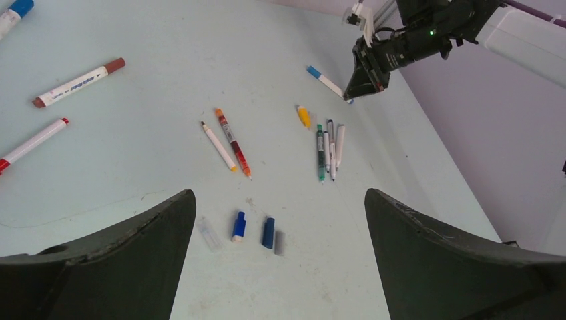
In this photo, of the point at (69, 171) and the point at (471, 207), the one closer to the camera is the point at (69, 171).
The point at (439, 31) appears at a camera distance of 44.7 cm.
Along the camera's viewing axis, the point at (458, 82) is 75.5 cm out.
Between the point at (311, 122) and the point at (196, 141), the one lying at greater depth is the point at (311, 122).
The distance from the camera to the point at (335, 99) is 61.4 cm.
